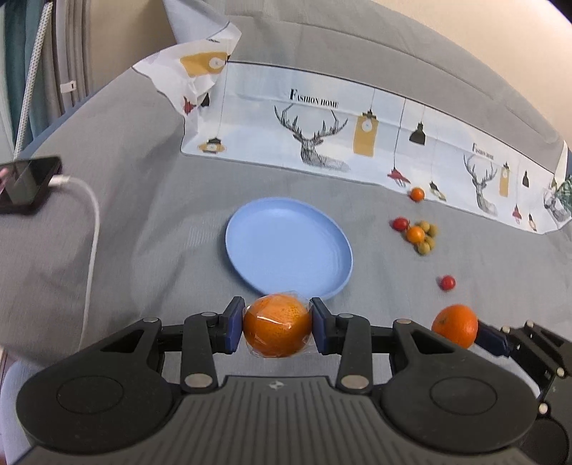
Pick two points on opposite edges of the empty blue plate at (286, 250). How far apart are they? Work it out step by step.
True size ≈ 19.7 cm
Opposite edges: (225, 237), (353, 261)
Size in the image = √((353 - 225)² + (261 - 237)²) = 130 px
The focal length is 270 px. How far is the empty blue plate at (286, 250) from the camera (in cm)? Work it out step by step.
Depth = focal length · true size / size in the image = 270 · 19.7 / 130 = 40.9 cm
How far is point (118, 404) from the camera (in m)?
0.044
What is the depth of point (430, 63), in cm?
52.7
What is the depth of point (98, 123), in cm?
27.1
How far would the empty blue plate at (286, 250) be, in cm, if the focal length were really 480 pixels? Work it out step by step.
Depth = focal length · true size / size in the image = 480 · 19.7 / 130 = 72.7 cm
